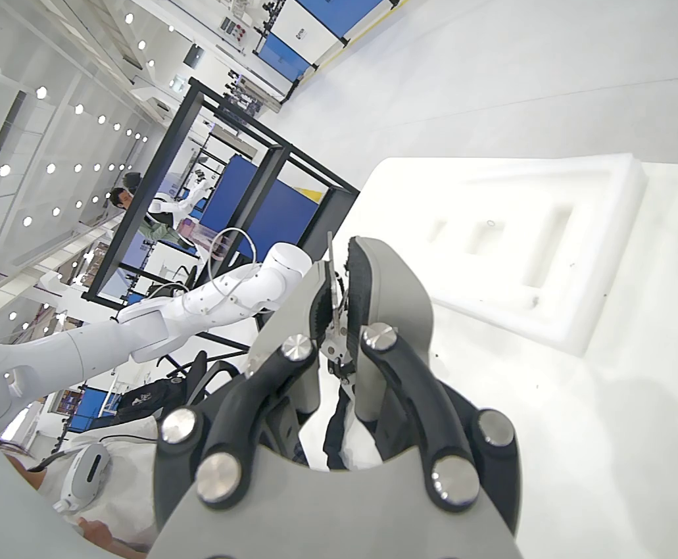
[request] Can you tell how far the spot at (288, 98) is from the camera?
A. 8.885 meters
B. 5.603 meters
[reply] B
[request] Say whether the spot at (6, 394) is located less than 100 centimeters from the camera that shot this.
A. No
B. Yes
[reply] B
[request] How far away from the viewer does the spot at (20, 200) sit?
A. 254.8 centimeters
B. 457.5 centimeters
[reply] B
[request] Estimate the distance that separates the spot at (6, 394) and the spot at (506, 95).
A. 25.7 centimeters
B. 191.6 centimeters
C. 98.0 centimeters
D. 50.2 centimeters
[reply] B
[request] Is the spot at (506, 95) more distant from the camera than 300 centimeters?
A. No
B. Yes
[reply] A
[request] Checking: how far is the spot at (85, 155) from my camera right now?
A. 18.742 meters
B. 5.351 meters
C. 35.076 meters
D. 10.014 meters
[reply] B
